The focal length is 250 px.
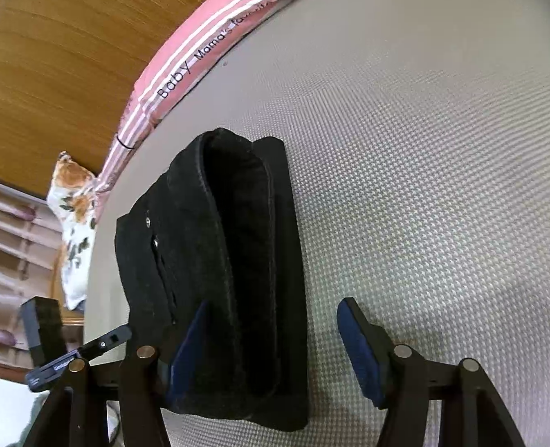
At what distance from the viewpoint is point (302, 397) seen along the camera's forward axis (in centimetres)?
11.8

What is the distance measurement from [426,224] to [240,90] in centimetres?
26.6

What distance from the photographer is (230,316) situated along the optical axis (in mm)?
109

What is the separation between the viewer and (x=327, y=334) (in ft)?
0.421

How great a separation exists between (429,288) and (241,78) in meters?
0.319

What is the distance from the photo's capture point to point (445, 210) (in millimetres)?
106

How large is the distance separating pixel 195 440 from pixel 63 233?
119.9cm

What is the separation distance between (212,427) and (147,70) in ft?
1.937

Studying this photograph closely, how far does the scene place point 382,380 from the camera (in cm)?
6.2

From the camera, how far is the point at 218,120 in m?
0.294

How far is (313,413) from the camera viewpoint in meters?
0.114

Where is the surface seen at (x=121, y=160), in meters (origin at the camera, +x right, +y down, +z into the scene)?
(-0.408, -0.173, 0.570)

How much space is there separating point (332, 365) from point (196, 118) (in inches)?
14.27

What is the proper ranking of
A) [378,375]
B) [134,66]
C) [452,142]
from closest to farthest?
1. [378,375]
2. [452,142]
3. [134,66]

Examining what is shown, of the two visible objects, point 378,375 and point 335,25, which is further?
point 335,25

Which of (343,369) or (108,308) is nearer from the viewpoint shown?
(343,369)

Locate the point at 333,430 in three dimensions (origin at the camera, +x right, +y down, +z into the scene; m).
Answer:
(0.033, 0.114, 0.103)

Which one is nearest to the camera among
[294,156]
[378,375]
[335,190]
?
[378,375]

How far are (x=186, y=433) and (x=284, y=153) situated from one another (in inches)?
10.74

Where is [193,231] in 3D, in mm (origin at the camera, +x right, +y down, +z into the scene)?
(-43, 4, 129)

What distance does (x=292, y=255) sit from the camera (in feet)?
0.504

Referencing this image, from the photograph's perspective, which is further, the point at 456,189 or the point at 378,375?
the point at 456,189

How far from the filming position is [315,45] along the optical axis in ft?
0.719
